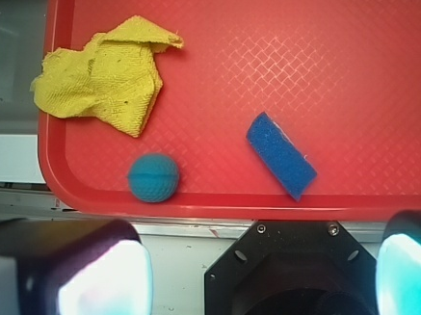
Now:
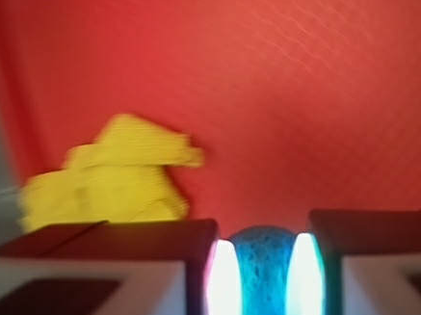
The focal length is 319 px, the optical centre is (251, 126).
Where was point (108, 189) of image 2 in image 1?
[111, 60]
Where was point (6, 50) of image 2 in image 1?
out of view
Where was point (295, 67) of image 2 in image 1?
[260, 7]
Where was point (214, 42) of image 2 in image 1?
out of view
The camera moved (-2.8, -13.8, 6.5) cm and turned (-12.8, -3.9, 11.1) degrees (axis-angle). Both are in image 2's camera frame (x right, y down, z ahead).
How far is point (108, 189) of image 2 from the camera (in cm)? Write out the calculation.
In image 1: (111, 60)
Lens distortion: small
With the camera's turn undone = (111, 60) rotated by (12.8, 3.9, -11.1) degrees = (111, 13)
Disparity in y = 13 − 189 = -176 px
Pixels from centre = 13 − 126 = -113 px
Depth = (focal length × move down − pixels from centre × move ahead) / disparity = (319 × (-13.8) − (-113) × 6.5) / (-176) = (-4402.2 − (-734.5)) / (-176) = -3667.7 / (-176) = 20.8 cm
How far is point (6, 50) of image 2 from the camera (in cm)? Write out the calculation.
In image 1: out of view, so can't triangulate
Depth ≈ 20.7 cm
